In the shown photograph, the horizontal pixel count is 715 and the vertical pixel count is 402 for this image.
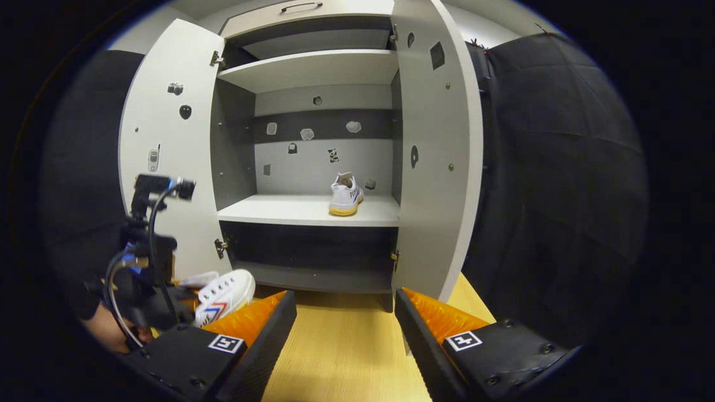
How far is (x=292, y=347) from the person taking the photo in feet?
1.169

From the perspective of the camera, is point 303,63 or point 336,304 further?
point 336,304

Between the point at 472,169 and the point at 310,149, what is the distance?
1.984 feet

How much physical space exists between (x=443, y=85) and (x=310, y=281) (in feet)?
1.713

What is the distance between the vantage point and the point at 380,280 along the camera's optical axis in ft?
1.583

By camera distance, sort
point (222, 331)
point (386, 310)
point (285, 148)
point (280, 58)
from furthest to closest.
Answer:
point (285, 148)
point (386, 310)
point (280, 58)
point (222, 331)

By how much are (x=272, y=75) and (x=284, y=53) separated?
22.6 cm

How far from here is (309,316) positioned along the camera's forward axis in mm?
480

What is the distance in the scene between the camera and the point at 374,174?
2.272 feet

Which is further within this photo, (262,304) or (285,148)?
(285,148)

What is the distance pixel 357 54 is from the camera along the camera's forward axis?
1.154 feet

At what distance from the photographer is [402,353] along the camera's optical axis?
1.131ft

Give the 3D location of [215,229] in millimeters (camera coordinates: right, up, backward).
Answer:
(-354, -81, -420)

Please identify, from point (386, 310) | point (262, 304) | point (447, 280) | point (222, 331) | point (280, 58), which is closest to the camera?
point (222, 331)

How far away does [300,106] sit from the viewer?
2.046 ft

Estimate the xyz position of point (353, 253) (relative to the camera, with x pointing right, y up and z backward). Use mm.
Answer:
(-9, -187, -620)

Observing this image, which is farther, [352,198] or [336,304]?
[336,304]

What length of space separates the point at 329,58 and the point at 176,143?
39.7 centimetres

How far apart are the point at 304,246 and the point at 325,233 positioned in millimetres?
96

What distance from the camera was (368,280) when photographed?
48.7 centimetres

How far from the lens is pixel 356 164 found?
2.243ft

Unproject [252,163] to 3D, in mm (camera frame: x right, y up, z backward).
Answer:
(-368, 152, -646)

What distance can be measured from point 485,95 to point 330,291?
3.985 ft
